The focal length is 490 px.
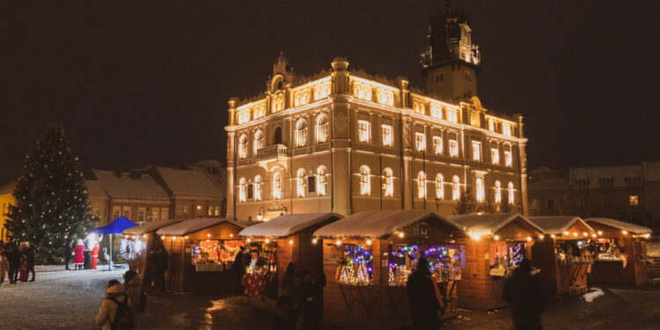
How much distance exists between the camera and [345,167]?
115 ft

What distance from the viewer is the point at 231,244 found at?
2336 cm

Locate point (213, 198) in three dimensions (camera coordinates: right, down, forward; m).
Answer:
(-14.53, 4.17, 61.12)

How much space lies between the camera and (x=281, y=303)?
1008cm

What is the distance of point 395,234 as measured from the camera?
14.0 metres

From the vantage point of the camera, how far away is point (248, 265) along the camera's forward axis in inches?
749

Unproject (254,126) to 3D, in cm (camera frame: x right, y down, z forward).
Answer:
(-668, -344, 4356)

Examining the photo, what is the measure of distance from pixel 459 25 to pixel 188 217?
37.2 metres

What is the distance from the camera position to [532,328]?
8094mm

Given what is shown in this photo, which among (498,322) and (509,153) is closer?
(498,322)

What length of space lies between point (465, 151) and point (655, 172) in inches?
1392

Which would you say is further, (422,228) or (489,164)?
(489,164)

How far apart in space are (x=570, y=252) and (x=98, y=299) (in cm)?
1943

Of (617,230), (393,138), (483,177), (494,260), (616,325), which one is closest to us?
(616,325)

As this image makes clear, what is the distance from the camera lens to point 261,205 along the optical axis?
42.0 m

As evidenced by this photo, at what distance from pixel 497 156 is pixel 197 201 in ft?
115

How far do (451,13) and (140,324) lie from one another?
45.5 metres

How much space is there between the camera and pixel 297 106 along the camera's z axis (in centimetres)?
3872

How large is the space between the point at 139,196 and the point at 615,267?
47786 millimetres

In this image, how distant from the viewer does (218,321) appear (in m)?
14.8

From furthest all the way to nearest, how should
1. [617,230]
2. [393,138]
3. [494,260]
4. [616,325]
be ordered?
[393,138] → [617,230] → [494,260] → [616,325]

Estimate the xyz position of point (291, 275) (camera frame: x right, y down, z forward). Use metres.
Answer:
(-0.85, 2.44, 10.88)

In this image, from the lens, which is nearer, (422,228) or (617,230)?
(422,228)
